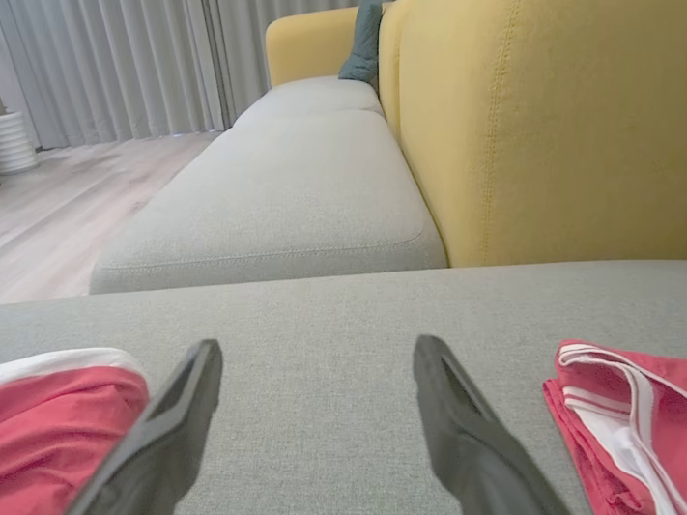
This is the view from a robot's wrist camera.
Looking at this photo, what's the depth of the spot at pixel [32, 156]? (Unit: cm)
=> About 319.6 centimeters.
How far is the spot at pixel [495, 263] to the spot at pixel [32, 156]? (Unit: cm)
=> About 352.6 centimeters.
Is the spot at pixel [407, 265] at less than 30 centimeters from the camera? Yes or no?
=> No.
